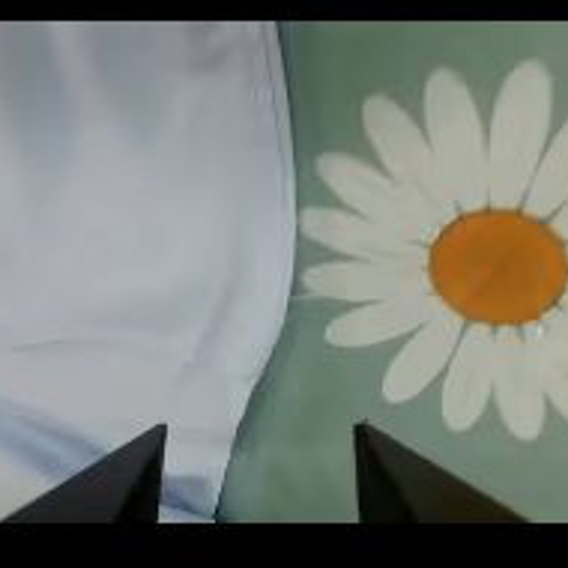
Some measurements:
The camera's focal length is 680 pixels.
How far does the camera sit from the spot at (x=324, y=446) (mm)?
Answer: 262 millimetres
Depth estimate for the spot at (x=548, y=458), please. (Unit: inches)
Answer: 9.2 inches
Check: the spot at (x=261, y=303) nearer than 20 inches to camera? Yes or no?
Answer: yes
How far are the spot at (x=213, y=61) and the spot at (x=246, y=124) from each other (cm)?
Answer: 2.1 centimetres
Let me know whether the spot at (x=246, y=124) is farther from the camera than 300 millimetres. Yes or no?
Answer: no
